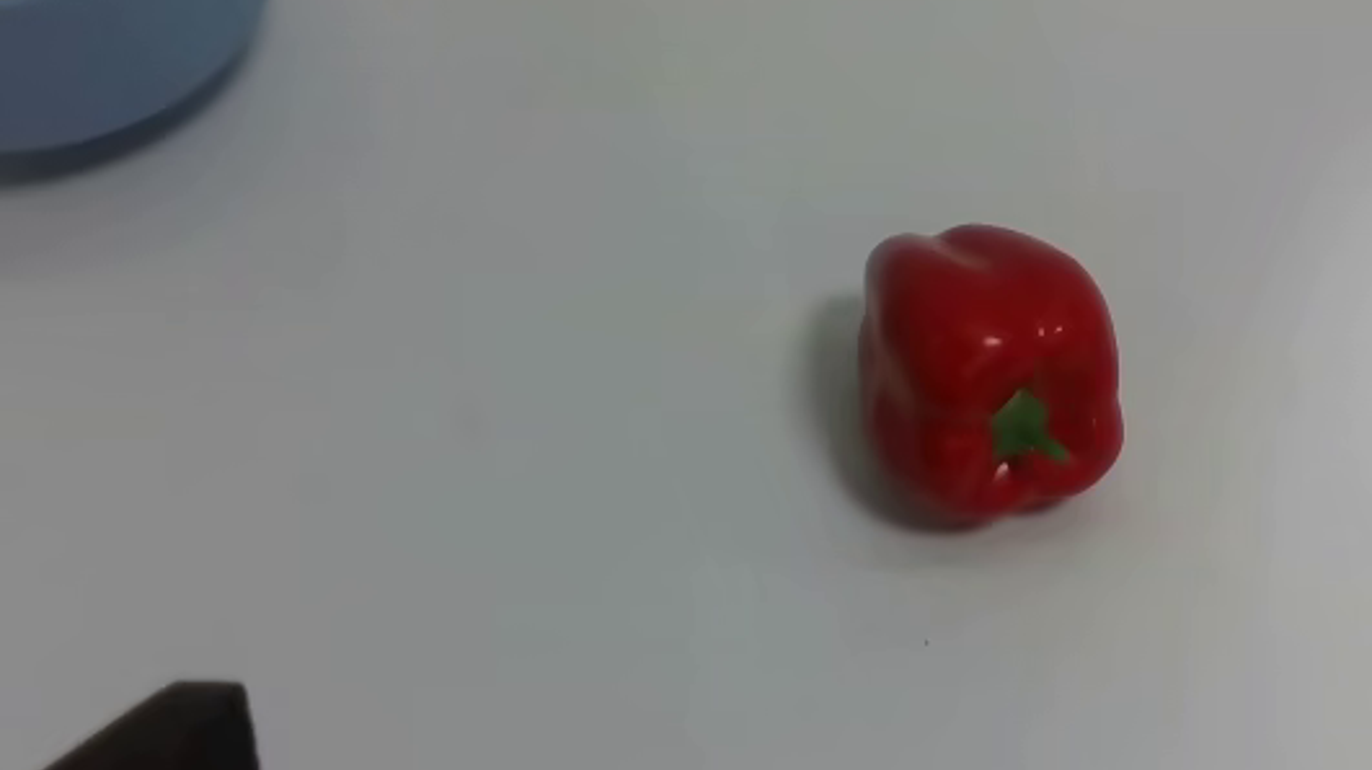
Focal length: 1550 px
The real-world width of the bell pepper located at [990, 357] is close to 7.3 cm.
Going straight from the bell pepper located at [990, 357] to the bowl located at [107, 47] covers 29.2 cm.
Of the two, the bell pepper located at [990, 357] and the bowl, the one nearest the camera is the bell pepper.
